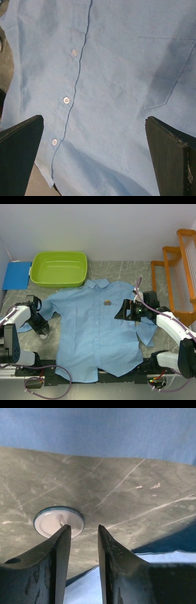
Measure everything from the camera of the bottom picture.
the small white disc at <59, 520> left-right relation to gripper	left
viewer distance to the small white disc at <59, 520>	0.15 m
